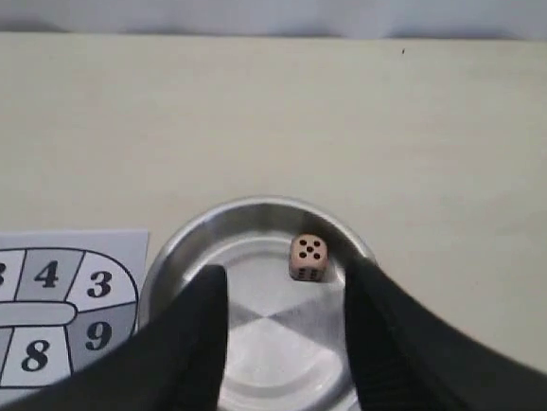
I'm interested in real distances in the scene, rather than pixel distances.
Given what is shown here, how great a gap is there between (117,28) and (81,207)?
25.6cm

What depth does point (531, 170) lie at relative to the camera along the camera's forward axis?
1.506 feet

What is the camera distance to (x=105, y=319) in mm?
375

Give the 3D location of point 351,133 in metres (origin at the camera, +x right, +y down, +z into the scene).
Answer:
(0.081, -0.075, 0.484)

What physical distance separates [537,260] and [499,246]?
3.1 cm

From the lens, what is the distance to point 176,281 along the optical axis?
36.7 cm

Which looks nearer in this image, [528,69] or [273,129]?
[273,129]

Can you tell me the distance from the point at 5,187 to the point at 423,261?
0.390 metres

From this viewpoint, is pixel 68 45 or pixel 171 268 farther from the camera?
pixel 68 45

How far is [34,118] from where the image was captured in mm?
491

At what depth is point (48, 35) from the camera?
0.564 m

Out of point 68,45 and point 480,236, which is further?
point 68,45

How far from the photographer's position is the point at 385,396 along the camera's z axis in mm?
88

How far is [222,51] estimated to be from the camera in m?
0.552

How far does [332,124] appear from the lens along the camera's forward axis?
0.490m

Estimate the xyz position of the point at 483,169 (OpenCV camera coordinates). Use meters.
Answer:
(0.204, -0.035, 0.459)

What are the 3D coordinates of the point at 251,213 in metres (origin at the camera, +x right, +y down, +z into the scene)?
(-0.019, 0.007, 0.390)

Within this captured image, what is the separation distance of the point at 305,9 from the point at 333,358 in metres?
0.384

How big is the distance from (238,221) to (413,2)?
33.3 centimetres

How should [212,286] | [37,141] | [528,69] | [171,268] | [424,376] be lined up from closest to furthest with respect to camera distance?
[424,376], [212,286], [171,268], [37,141], [528,69]

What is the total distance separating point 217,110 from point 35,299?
0.252 metres

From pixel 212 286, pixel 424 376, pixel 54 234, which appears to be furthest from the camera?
pixel 54 234

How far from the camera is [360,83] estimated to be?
0.524 m
